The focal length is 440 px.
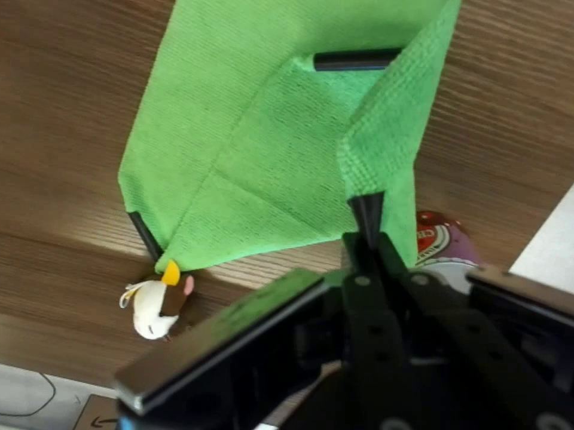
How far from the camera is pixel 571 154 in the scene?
0.840ft

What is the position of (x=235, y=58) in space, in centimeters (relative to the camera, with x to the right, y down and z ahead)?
(-2.9, -8.8, 24.7)

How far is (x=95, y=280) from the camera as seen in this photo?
340mm

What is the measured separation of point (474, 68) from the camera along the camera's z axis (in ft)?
0.780

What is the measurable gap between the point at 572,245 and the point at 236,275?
3.223 ft

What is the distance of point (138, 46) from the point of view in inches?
9.78

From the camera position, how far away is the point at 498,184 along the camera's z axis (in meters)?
0.269

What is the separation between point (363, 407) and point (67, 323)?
35.3cm

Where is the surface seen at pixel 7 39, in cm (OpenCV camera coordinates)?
(-15.7, -9.9, 25.2)

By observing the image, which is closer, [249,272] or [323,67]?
[323,67]

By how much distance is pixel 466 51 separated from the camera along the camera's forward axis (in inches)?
9.21

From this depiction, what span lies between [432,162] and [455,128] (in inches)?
0.94

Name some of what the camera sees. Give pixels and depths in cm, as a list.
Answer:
- small toy (150, 307): 32.0 cm

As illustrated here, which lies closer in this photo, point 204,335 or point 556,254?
point 204,335

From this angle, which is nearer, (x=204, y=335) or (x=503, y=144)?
(x=204, y=335)

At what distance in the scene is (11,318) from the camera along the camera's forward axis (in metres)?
0.366

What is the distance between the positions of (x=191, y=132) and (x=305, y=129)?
71mm

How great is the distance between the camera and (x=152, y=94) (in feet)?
0.859
